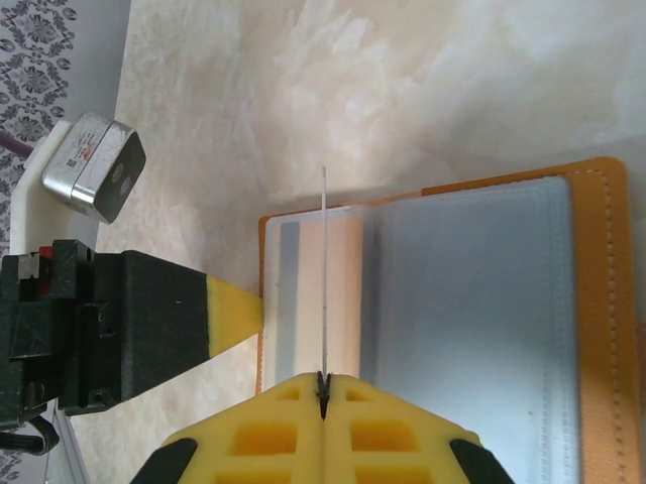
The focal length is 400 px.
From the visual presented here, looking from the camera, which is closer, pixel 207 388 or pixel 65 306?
pixel 65 306

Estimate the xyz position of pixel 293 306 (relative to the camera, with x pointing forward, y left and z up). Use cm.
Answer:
(17.4, 1.3, -2.6)

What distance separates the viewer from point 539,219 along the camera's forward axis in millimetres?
107

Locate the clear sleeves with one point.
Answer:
(474,304)

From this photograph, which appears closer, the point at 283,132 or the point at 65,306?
the point at 65,306

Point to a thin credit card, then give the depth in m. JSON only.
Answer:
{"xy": [323, 262], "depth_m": 0.158}

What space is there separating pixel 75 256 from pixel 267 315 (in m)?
0.084

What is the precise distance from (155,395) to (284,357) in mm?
196

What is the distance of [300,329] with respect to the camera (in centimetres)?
17.0

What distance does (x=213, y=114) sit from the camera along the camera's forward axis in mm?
273

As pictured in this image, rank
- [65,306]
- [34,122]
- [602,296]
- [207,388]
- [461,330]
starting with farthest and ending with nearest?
1. [34,122]
2. [207,388]
3. [65,306]
4. [461,330]
5. [602,296]

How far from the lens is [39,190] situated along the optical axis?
0.169 metres

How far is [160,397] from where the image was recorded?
1.017 ft

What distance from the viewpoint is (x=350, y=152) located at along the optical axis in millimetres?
175

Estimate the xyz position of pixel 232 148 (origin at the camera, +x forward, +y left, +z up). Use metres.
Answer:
(0.251, 0.057, 0.062)

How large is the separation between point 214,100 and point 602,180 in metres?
0.242

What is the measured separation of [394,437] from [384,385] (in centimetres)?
7.1

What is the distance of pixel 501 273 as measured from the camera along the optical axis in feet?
0.370

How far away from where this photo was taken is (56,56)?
1.603ft
